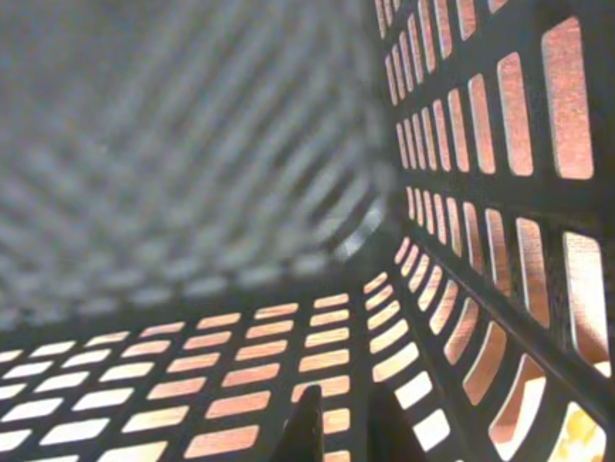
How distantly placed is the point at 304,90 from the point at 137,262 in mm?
155

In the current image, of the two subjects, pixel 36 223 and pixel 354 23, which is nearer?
pixel 354 23

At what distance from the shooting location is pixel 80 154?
0.307 m

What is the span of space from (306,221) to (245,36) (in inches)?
4.59

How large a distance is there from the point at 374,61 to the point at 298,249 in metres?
0.124

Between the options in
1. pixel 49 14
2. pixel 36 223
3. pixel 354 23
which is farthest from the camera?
pixel 36 223

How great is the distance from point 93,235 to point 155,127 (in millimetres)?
83

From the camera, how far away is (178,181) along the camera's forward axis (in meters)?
0.302

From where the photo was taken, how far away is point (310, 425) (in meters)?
0.074

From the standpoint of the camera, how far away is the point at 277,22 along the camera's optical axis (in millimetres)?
277

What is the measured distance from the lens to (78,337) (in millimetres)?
314

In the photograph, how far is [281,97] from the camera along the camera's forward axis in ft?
0.935

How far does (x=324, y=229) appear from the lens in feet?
0.969

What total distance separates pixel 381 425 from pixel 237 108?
0.247m

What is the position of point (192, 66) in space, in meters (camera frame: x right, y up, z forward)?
(-0.069, 0.100, 0.288)

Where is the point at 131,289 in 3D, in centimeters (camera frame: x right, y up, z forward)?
(-11.5, -3.9, 31.7)

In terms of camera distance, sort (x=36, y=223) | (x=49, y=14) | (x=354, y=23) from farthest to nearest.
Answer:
(x=36, y=223)
(x=49, y=14)
(x=354, y=23)

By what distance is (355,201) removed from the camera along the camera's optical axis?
290 millimetres

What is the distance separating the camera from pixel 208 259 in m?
0.307

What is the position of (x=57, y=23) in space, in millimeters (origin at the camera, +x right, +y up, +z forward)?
(-150, 125, 294)

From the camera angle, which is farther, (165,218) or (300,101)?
(165,218)

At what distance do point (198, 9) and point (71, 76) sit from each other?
8.9 centimetres

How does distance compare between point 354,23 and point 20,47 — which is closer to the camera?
point 354,23
